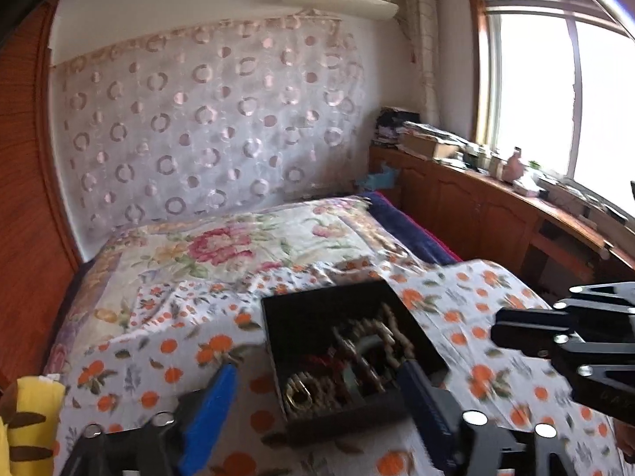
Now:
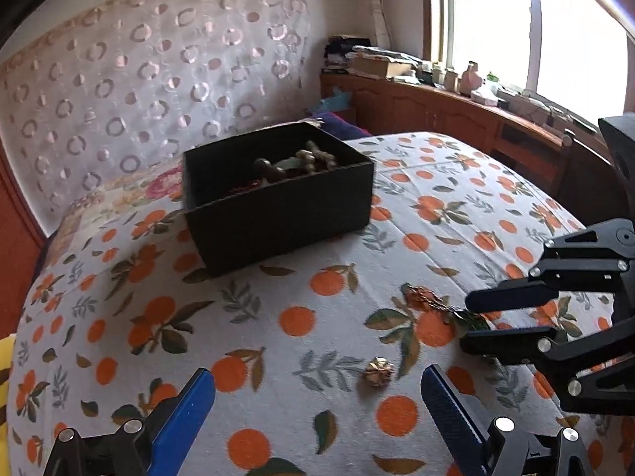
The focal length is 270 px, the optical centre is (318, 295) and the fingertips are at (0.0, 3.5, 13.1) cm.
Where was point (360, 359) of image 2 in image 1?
out of view
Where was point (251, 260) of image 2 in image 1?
[328, 437]
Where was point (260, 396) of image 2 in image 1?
out of view
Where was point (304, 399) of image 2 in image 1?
out of view
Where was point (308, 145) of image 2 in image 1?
[384, 310]
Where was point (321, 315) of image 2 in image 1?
out of view
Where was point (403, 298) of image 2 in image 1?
out of view
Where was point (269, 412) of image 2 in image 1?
out of view
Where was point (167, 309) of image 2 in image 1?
[248, 467]
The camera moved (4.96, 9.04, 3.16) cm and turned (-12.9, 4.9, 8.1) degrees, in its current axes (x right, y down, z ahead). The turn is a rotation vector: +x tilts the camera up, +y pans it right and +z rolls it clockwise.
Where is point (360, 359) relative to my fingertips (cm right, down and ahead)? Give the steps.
Match in image 1: out of view, so can't triangulate
Depth by eye ≈ 13.9 cm
Right of the camera = (x − centre x) × depth ÷ focal length = (360 − 318) × 13.9 ÷ 270 = 2.2 cm
Down from the camera = (y − centre y) × depth ÷ focal length = (359 − 295) × 13.9 ÷ 270 = 3.3 cm
From the fingertips = (right, down, depth) − fingertips = (2.2, 3.3, 13.9) − (0.0, 3.5, 13.1) = (2.2, -0.2, 0.8) cm
Between the fingers? maybe
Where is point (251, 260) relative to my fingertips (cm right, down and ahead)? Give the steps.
Match in image 1: (328, 437)
Lens distortion: too large to triangulate
Depth by eye ≈ 17.8 cm
Right of the camera ≈ -4.6 cm
Down from the camera ≈ -2.3 cm
From the fingertips = (right, down, depth) − fingertips = (-4.6, -2.3, 17.8) − (0.0, 3.5, 13.1) = (-4.6, -5.8, 4.7) cm
Between the fingers? no
